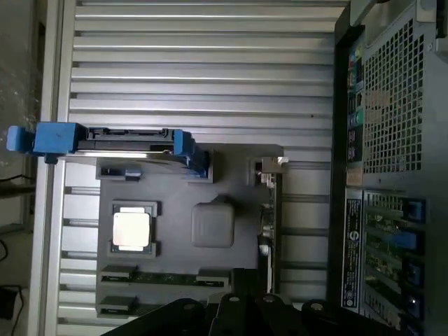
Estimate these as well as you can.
Tell me the distance from the camera to the slim dark strip near (276,218). I need it in inches. Round it. Tell me briefly.
Looks like 10 in.

Between the slim dark strip near (276,218) and the gpu near (132,230), what's the distance? I need it in inches. Round it. Tell me briefly.
Approximately 6 in.

What's the z-distance of the gpu near (132,230) from the camera? I need it in inches. Round it. Tell me briefly.
12 in or so.

